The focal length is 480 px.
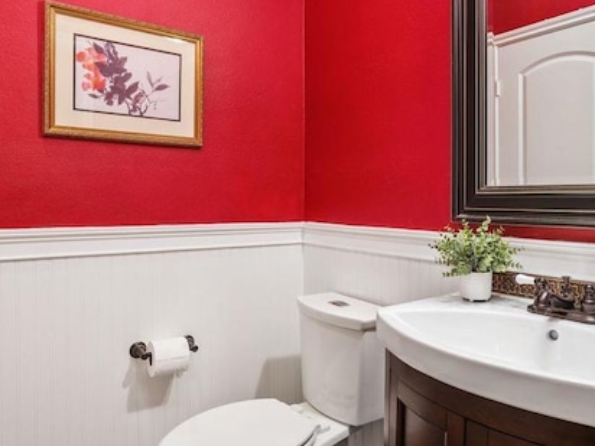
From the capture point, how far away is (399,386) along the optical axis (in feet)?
3.54

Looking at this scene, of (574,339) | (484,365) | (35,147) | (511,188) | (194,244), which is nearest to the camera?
(484,365)

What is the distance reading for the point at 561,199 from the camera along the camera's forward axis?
1.18 m

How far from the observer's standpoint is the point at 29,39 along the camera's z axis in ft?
4.96

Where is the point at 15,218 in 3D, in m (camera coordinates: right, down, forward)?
(-0.87, -0.02, 1.52)

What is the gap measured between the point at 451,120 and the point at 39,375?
59.8 inches

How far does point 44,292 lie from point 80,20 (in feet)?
2.91

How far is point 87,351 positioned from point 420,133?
1324 mm

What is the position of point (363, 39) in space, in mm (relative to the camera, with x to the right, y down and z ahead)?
(253, -702, 1778)

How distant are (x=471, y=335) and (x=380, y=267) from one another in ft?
1.89

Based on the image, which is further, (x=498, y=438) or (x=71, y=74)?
(x=71, y=74)

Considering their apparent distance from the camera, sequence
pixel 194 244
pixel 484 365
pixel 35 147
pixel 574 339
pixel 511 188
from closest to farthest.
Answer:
1. pixel 484 365
2. pixel 574 339
3. pixel 511 188
4. pixel 35 147
5. pixel 194 244

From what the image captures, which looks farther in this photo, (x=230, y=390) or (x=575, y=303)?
(x=230, y=390)

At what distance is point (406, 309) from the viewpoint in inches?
47.2

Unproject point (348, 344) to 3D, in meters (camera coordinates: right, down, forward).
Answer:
(0.17, 0.38, 1.54)

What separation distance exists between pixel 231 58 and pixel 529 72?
3.71ft

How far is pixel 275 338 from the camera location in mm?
2055

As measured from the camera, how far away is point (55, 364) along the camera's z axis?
1.60m

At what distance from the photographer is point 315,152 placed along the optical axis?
2.07 metres

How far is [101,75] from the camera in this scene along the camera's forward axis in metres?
1.63

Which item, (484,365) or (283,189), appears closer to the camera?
(484,365)

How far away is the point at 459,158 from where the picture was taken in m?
1.41

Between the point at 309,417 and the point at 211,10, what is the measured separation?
1.53m
